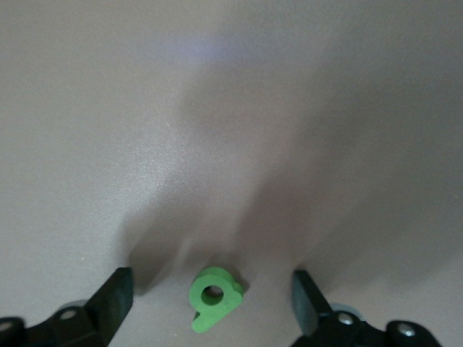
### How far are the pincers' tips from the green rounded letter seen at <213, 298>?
0.8 inches

